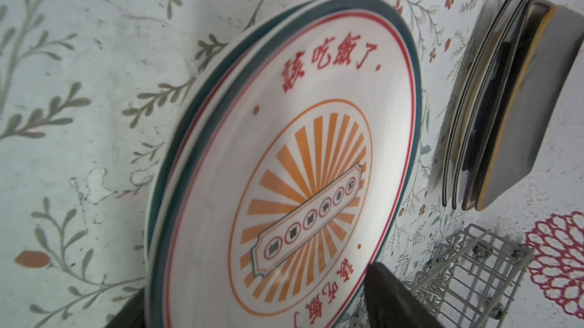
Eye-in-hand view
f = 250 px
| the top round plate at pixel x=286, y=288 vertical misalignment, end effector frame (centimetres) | down by 4 |
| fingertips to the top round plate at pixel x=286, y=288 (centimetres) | 4 |
